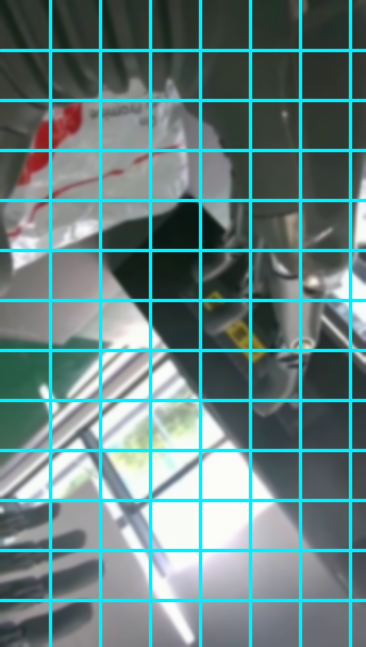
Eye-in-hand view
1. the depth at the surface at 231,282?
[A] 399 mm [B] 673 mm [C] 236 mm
A
